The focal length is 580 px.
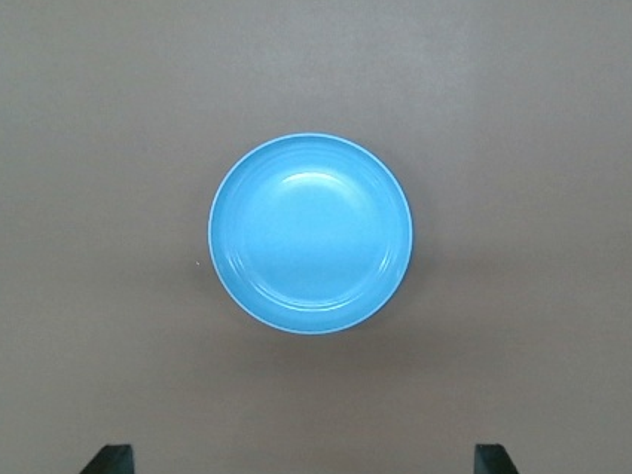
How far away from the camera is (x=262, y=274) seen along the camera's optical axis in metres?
0.582

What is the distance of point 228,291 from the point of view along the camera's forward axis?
57.0cm

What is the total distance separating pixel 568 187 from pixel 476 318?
160 millimetres

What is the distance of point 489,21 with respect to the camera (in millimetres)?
539

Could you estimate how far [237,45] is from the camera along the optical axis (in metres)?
0.557

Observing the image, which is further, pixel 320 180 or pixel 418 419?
pixel 418 419

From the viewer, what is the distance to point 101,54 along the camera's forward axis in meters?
0.565

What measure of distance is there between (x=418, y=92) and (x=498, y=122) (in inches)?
3.30

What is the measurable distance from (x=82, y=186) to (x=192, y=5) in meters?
0.209

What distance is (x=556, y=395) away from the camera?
59.5cm

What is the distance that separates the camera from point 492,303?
22.96 inches

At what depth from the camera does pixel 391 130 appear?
0.561 metres

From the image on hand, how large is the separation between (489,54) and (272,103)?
0.214 m

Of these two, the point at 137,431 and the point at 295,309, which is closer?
the point at 295,309

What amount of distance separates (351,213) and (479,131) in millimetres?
148

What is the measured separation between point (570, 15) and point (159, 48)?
0.393m

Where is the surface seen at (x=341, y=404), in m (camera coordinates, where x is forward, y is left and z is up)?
(0.610, -0.027, -0.178)

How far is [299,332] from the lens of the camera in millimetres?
572

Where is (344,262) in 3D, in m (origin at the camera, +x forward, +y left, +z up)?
(0.576, -0.029, -0.025)

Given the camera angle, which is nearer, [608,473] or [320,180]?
[320,180]

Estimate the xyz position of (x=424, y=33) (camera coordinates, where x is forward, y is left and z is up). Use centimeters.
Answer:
(54.5, -10.4, 19.4)
